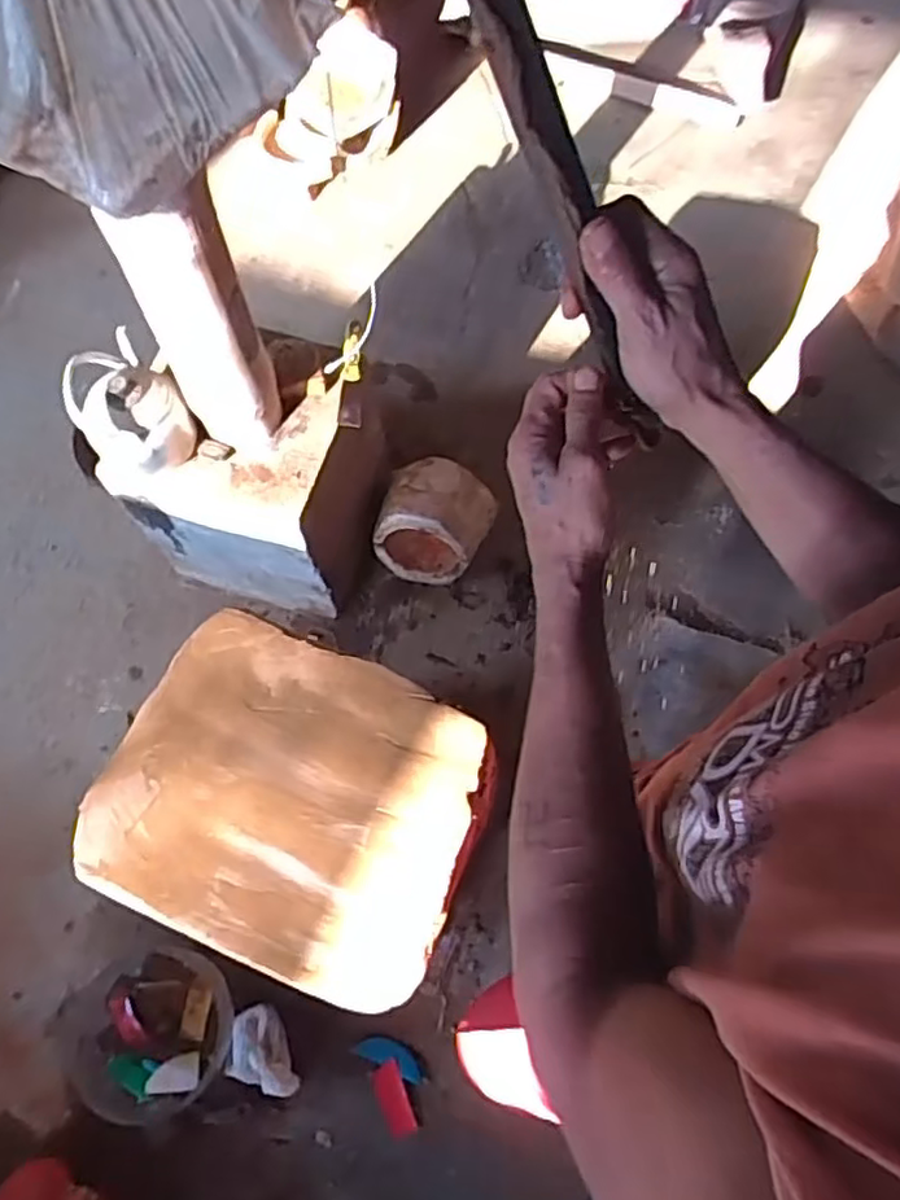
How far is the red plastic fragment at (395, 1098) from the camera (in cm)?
126.5
